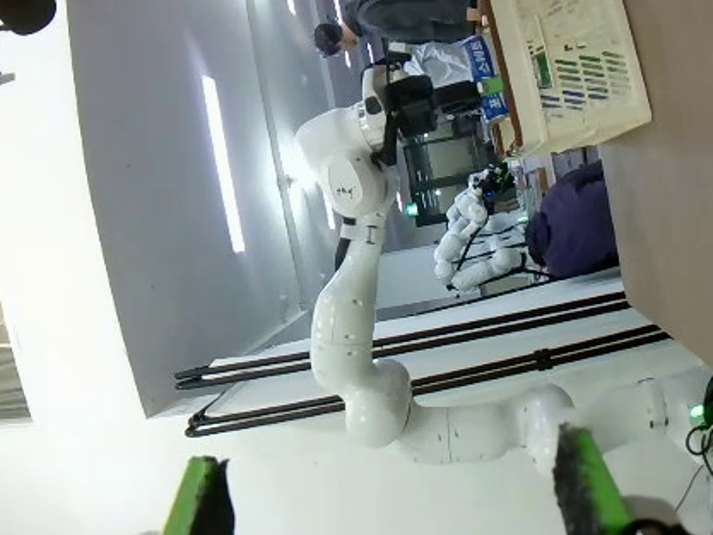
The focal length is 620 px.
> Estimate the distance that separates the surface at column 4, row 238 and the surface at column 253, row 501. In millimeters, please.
Between the surface at column 4, row 238 and the surface at column 253, row 501, the distance is 1641 millimeters.
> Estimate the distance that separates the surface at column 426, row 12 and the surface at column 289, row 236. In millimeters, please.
Between the surface at column 426, row 12 and the surface at column 289, row 236, the distance is 2004 millimeters.
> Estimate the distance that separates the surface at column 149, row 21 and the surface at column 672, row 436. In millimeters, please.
Between the surface at column 149, row 21 and the surface at column 672, row 436, the distance is 3120 millimeters.
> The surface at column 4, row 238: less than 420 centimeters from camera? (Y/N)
Y.
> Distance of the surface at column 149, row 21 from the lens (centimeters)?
From the viewpoint of this photo, the surface at column 149, row 21 is 301.4 centimeters away.
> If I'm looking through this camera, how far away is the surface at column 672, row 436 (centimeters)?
Along the camera's viewing axis, the surface at column 672, row 436 is 97.9 centimeters out.
